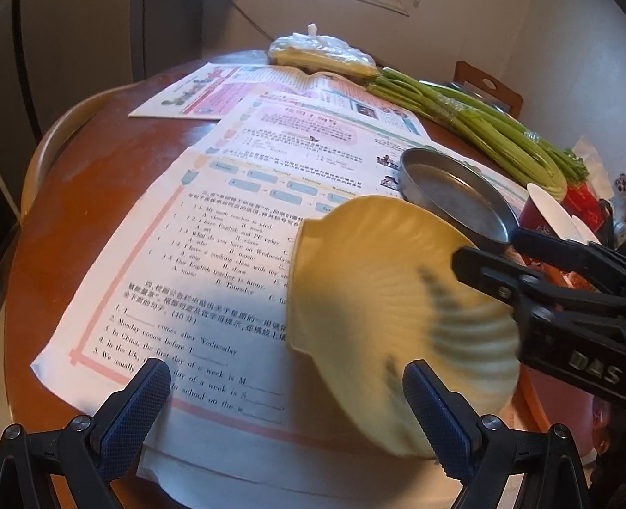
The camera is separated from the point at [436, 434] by 2.8 in.
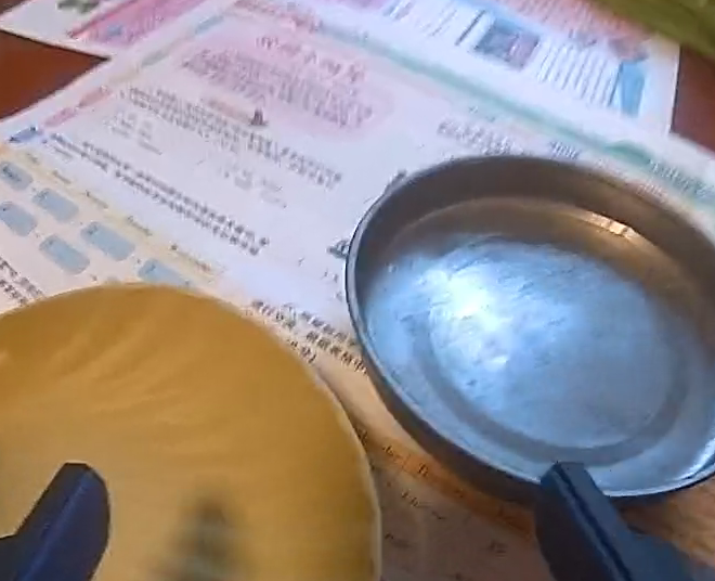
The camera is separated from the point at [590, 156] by 10.7 in.
